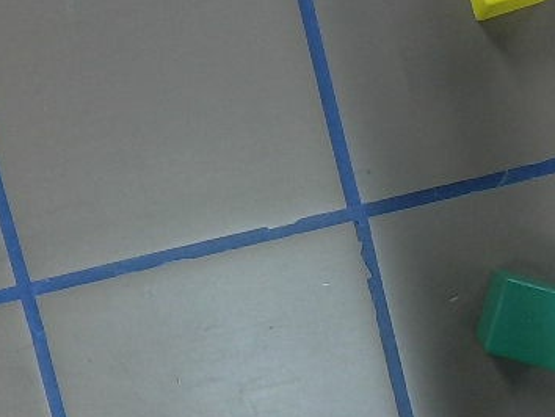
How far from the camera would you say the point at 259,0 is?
502 mm

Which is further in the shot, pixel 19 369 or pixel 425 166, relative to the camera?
pixel 19 369

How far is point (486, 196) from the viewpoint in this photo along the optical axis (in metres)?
0.488

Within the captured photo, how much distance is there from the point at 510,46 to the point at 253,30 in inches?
6.91

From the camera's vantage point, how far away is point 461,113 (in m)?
0.488

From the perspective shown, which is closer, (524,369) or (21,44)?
(524,369)

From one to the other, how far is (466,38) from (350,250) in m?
0.165

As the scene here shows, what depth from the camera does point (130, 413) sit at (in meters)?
0.531

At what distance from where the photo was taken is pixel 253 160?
1.669ft

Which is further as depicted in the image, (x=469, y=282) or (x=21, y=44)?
(x=21, y=44)

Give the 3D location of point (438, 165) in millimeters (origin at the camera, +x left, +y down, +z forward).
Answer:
(-111, -30, 492)

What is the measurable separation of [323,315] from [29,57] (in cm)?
27.1

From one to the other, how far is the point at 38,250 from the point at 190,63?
0.555 feet

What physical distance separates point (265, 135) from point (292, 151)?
21 millimetres

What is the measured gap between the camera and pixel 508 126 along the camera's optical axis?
19.04 inches

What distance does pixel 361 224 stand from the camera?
501mm

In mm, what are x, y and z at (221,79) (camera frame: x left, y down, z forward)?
(37, -89, 508)

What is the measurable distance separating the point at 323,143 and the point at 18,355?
0.868 ft

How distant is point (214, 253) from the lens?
0.516 metres

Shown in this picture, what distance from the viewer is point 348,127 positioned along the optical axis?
499mm

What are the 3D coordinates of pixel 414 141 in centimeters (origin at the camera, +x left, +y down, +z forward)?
(-9.4, -4.6, 49.3)
